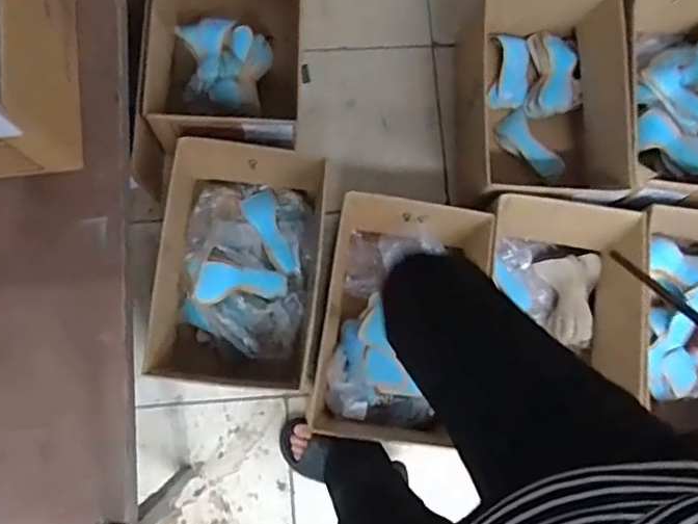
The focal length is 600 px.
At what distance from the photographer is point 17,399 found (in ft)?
2.653

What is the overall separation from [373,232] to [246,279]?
0.284 m

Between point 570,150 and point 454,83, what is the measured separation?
31.5 cm

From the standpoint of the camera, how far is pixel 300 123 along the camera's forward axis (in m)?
1.423

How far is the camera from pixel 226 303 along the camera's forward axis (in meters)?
1.237

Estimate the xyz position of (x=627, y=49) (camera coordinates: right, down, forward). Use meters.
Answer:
(0.549, -0.419, 1.195)

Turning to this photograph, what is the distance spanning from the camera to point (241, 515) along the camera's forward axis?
124.0cm

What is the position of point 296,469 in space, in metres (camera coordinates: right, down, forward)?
(-0.111, 0.434, 1.247)

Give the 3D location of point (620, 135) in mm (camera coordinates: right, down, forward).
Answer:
(551, -256, 1231)

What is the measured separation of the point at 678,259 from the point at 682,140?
0.905ft

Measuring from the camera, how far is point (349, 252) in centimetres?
130.7

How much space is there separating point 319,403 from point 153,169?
64.6 cm

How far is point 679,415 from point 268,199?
102.0 centimetres

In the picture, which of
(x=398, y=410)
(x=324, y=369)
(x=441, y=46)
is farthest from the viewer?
(x=441, y=46)

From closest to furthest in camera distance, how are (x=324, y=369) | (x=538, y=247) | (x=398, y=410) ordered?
1. (x=324, y=369)
2. (x=398, y=410)
3. (x=538, y=247)

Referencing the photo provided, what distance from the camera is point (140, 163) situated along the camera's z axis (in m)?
1.288

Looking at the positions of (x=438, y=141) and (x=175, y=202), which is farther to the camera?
(x=438, y=141)

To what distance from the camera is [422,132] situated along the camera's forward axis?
1.428 metres

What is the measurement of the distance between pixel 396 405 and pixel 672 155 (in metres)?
0.832

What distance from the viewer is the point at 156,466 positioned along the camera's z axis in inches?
48.82

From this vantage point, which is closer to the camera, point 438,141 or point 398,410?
point 398,410

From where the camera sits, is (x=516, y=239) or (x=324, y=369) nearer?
(x=324, y=369)

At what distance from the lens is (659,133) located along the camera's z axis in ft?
4.502
